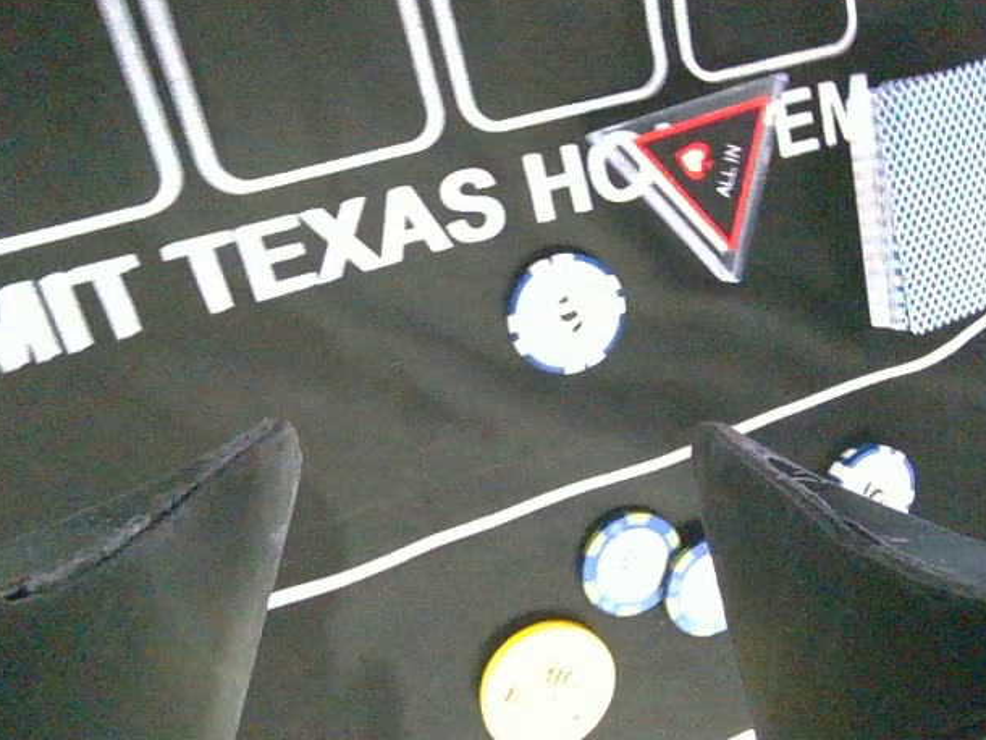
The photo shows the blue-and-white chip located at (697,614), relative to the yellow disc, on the right.
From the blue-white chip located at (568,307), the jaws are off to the left as seen in the photo.
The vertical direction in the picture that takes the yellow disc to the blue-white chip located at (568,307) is up.
